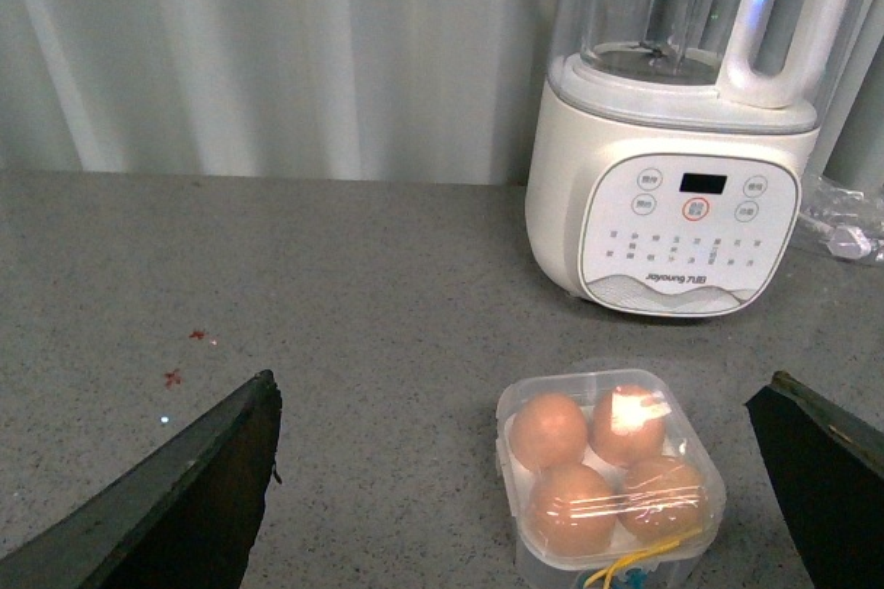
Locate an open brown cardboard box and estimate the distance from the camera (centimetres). open brown cardboard box not visible
